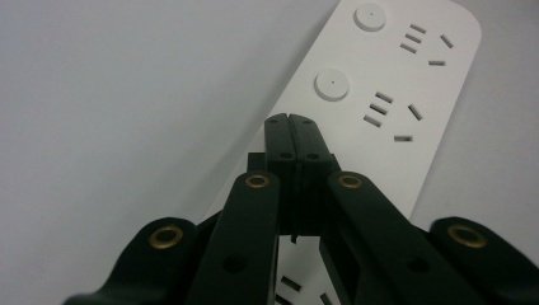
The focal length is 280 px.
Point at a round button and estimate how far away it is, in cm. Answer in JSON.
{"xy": [332, 85], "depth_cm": 12.1}
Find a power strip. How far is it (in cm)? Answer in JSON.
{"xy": [375, 85], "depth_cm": 12.3}
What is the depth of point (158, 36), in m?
0.16
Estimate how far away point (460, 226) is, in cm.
6.3
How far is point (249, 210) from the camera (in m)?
0.07
